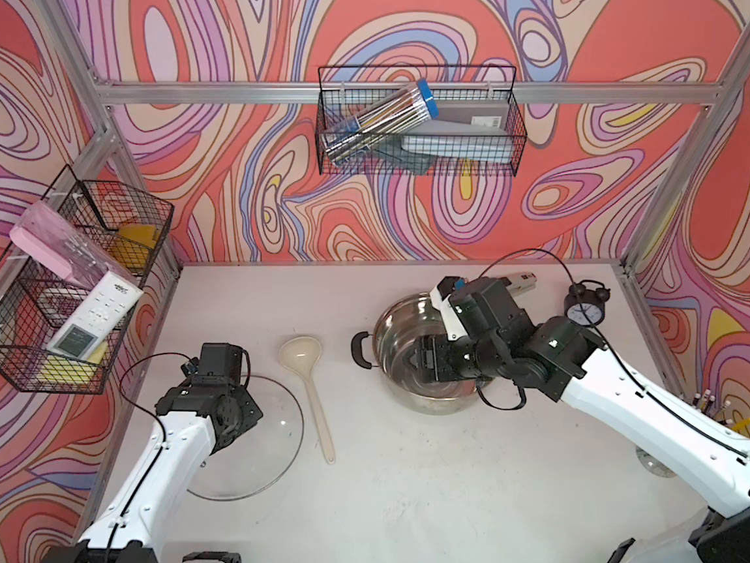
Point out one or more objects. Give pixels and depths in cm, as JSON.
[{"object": "beige plastic ladle", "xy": [325, 437], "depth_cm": 92.2}]
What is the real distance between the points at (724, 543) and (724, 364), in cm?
62.6
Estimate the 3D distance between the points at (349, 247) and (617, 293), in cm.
67.7
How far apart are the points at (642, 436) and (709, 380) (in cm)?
65.5
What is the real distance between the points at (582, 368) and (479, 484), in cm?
46.7
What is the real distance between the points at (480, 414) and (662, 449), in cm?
51.7
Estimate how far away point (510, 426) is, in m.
0.946
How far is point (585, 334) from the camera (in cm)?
51.9
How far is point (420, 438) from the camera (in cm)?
93.0
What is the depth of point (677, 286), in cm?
108.0
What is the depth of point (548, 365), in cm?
50.4
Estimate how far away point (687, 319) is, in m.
1.047
